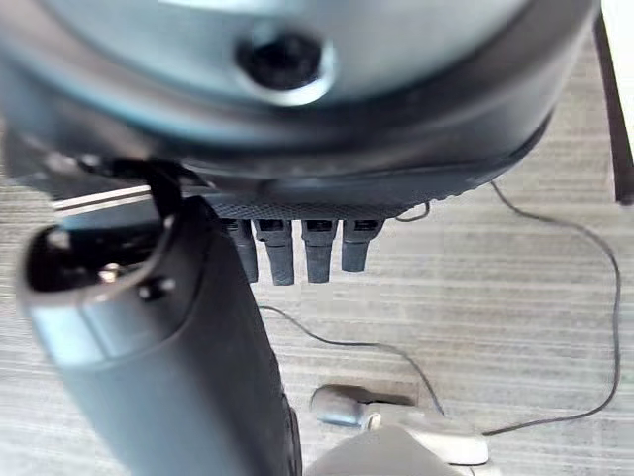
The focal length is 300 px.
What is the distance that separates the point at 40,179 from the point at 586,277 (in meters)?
0.82

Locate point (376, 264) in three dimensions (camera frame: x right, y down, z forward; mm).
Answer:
(135, 36, 665)

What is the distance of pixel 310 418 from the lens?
640mm

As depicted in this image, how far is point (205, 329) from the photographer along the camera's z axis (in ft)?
0.20

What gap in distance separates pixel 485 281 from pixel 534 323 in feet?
0.40

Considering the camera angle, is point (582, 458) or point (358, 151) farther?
point (582, 458)

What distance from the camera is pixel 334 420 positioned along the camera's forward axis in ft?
2.01

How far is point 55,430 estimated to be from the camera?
2.359 ft

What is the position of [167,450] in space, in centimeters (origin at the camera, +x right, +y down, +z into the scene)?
(-3.5, 4.8, 7.1)

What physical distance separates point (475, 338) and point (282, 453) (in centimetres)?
61.9

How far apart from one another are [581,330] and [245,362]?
76.3cm

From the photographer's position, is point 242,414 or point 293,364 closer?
point 242,414

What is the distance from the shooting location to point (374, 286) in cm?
65.9

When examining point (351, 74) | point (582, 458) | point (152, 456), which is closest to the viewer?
point (351, 74)

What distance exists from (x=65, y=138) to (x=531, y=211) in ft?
2.54

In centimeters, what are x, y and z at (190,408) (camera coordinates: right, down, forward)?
(-2.7, 3.4, 6.3)

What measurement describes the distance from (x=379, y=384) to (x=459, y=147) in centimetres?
65.8

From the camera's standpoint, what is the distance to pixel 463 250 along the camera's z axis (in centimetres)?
64.6

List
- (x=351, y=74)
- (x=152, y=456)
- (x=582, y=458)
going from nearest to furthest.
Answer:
(x=351, y=74) → (x=152, y=456) → (x=582, y=458)

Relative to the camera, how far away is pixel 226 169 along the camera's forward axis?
0.200 feet

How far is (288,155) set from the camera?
0.06m

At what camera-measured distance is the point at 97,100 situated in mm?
48

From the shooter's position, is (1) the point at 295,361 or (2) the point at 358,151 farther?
(1) the point at 295,361
